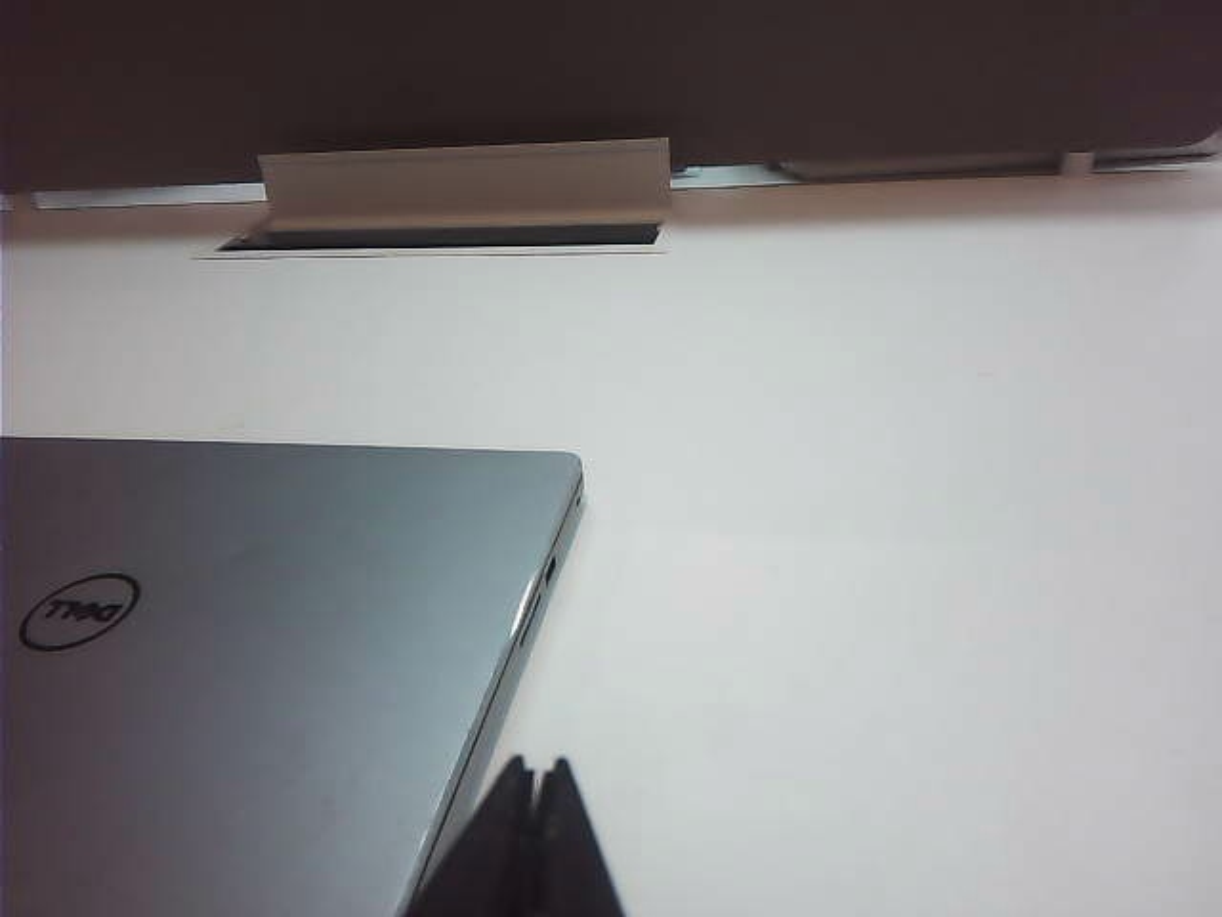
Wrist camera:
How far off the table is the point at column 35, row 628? ~2.2 centimeters
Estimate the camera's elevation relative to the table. ~22.0 centimeters
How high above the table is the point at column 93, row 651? ~2.2 centimeters
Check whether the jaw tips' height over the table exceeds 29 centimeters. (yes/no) no
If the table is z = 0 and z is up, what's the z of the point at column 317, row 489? ~2.2 centimeters
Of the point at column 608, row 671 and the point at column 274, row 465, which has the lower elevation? the point at column 608, row 671
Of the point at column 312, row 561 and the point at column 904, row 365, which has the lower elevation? the point at column 904, row 365
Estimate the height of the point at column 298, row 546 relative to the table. ~2.2 centimeters
